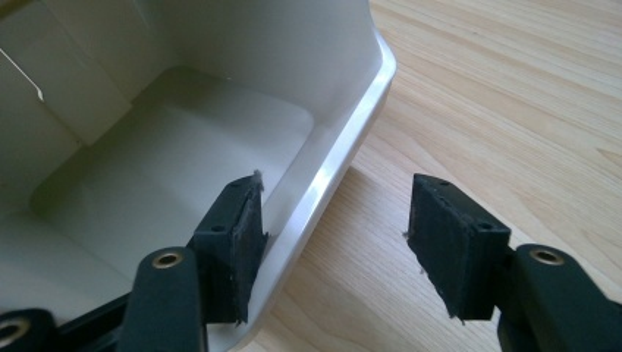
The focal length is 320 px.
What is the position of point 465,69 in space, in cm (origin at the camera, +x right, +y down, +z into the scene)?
(10.8, -7.4, 22.1)

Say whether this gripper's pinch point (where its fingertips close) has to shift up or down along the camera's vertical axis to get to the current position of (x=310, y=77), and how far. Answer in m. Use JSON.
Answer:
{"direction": "up", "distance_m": 0.063}

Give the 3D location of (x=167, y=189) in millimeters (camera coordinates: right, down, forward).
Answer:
(-82, 8, 183)

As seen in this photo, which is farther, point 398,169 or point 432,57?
point 432,57

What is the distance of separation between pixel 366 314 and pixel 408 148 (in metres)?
0.097

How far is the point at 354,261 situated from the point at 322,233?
2.1cm

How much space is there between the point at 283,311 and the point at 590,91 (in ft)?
0.768

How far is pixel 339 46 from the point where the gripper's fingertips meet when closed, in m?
0.082

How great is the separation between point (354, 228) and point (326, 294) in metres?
0.036

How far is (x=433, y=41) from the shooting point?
238 millimetres

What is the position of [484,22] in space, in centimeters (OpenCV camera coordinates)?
(13.6, -11.9, 24.7)

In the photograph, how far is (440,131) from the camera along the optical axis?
195 millimetres

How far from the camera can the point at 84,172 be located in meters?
0.191

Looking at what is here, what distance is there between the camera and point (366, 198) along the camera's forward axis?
0.173m

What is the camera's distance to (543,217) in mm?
163

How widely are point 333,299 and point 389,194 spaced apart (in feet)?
0.208

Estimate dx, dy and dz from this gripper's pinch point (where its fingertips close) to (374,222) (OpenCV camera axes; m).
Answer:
(0.025, 0.018, 0.054)

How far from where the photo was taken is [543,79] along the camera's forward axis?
0.213 meters

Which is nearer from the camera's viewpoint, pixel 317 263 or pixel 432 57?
pixel 317 263

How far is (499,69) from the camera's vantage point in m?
0.220

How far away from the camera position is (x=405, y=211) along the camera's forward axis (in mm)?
168

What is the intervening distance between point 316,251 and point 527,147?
138mm

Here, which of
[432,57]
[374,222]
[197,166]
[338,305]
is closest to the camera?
[338,305]

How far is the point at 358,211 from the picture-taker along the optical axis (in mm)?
169

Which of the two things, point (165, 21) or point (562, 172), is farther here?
point (165, 21)

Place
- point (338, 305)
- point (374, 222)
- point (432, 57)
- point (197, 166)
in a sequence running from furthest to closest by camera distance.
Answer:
point (432, 57) > point (197, 166) > point (374, 222) > point (338, 305)

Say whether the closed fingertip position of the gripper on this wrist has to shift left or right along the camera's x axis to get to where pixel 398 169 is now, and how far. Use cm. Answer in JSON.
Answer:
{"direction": "right", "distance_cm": 4.1}
